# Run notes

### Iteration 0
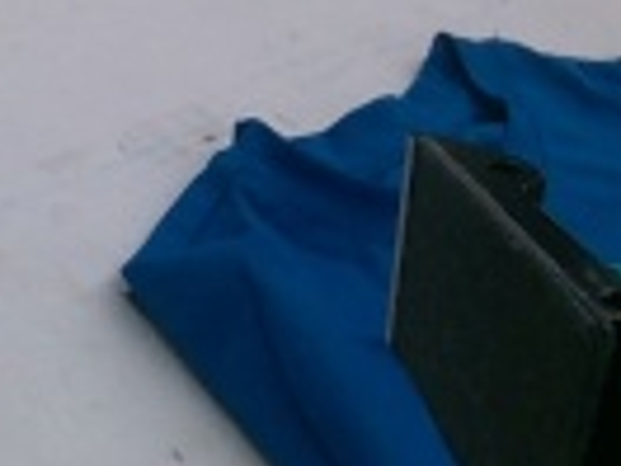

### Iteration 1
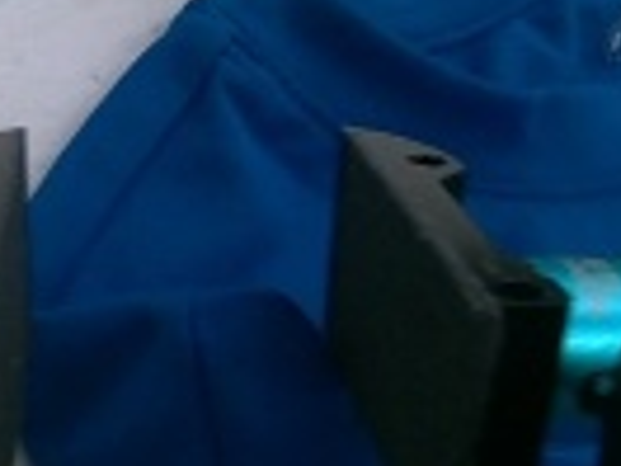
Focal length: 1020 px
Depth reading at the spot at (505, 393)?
About 8.0 centimeters.

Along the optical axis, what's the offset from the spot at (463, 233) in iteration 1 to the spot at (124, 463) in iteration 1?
By about 2.0 centimeters.

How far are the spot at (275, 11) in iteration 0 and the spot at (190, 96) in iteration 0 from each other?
Best guess: 8.0 centimeters.

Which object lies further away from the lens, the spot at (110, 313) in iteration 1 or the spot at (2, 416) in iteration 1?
The spot at (110, 313) in iteration 1 is the more distant one.

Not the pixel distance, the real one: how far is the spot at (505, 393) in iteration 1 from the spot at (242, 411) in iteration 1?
approx 3.3 centimeters

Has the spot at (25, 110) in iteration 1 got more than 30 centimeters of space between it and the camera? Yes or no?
no

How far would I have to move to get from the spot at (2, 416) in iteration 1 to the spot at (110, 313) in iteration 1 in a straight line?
I'd say 2.3 centimeters.

